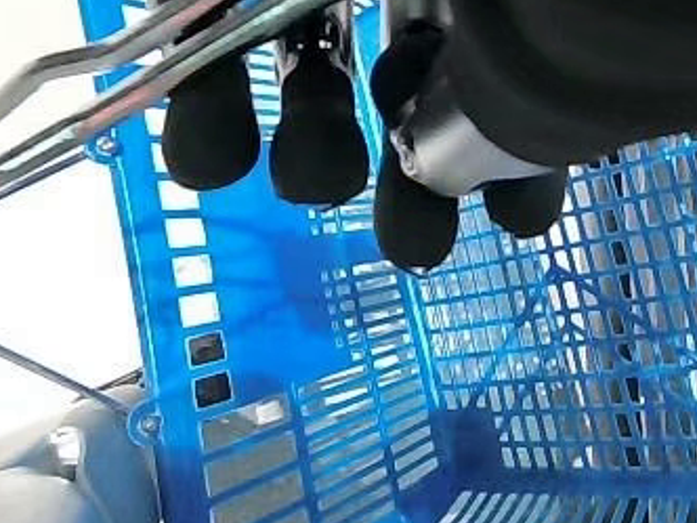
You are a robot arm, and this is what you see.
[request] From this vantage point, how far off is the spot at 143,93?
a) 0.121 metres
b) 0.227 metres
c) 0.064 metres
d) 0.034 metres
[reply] a
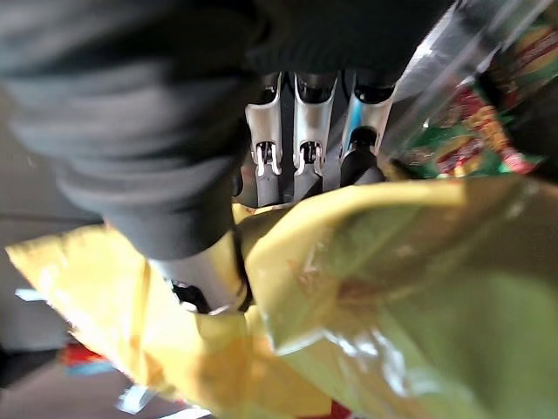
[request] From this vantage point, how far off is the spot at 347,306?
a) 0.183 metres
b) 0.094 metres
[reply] b
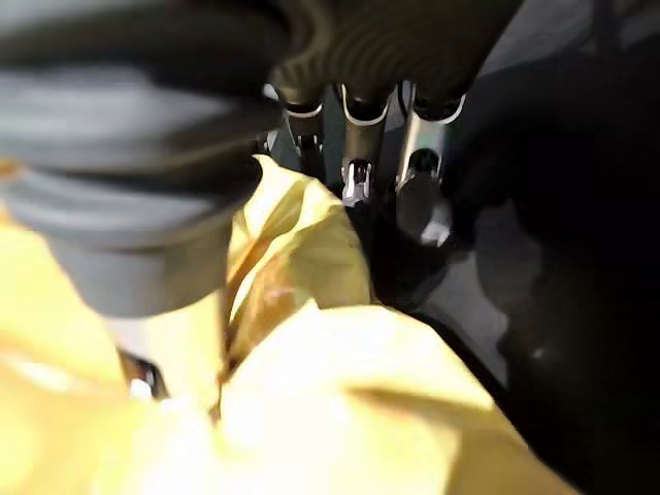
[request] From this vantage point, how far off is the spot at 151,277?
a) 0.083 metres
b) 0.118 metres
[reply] a
